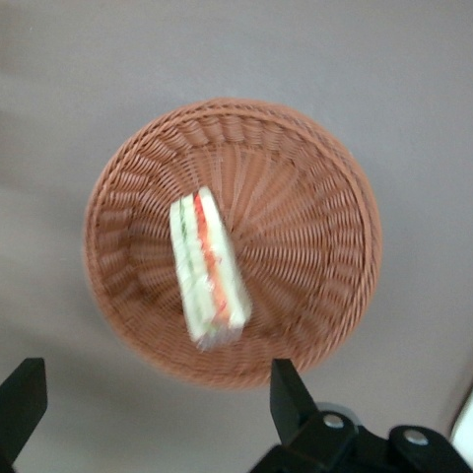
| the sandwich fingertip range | 18 centimetres |
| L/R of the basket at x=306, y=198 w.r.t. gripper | right |
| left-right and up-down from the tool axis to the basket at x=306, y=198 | right 14 centimetres, then up 6 centimetres |
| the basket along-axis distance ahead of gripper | 25 centimetres |
